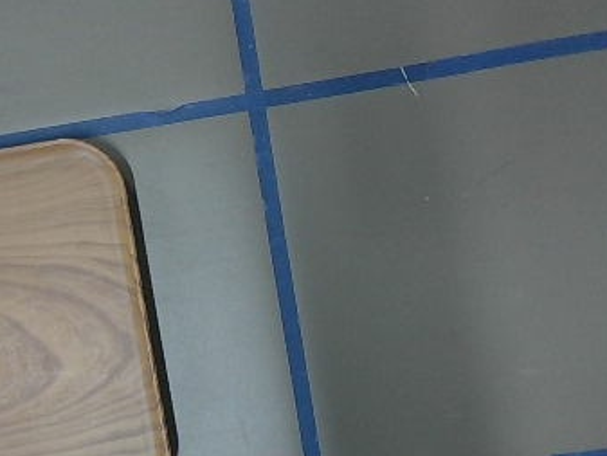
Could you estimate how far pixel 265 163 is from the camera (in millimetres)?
485

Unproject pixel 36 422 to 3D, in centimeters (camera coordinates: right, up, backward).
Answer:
(-15.9, -11.6, -48.7)

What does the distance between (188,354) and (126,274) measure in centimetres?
5.9

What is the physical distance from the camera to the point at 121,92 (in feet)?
1.566

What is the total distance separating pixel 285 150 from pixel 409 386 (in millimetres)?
157

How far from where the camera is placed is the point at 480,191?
49.3cm

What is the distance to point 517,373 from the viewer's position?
502 millimetres

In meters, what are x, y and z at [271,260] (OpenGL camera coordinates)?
(-0.019, -0.019, -0.489)

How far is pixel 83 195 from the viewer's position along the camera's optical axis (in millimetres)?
478

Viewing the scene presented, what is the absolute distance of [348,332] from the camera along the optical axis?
495 mm

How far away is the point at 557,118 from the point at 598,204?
5.5cm

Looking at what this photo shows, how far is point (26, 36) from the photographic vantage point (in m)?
0.472

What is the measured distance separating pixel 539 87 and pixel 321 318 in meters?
0.182

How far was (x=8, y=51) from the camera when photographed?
0.472 m

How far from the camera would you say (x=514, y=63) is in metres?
0.488

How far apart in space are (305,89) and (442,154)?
3.44 inches

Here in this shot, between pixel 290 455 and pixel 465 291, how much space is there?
0.464 ft

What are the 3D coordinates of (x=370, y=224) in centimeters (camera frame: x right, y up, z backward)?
(3.8, 0.2, -49.1)
